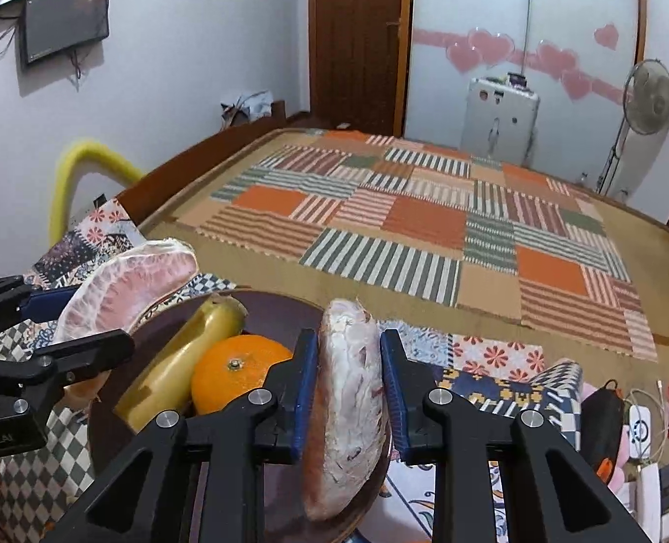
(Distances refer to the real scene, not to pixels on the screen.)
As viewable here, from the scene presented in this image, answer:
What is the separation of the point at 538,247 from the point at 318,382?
27.11 inches

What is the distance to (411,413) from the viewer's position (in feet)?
0.246

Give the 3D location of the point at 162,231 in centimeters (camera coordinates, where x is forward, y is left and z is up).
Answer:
(66.0, 42.3, 9.6)

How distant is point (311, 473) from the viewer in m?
0.101

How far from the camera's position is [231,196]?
2.524ft

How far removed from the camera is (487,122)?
1.255m

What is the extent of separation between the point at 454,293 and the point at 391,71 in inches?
88.79

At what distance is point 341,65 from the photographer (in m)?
2.152

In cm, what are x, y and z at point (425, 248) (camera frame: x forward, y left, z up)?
(59.4, -18.3, 4.7)

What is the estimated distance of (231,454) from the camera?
58mm

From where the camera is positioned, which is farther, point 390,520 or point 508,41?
point 508,41

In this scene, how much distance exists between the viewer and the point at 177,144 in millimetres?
1379

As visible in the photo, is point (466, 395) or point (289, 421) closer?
point (289, 421)

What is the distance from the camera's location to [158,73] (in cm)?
107.1

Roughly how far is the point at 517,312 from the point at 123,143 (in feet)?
5.104

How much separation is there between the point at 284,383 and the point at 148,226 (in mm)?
761

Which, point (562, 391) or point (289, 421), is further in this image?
point (562, 391)
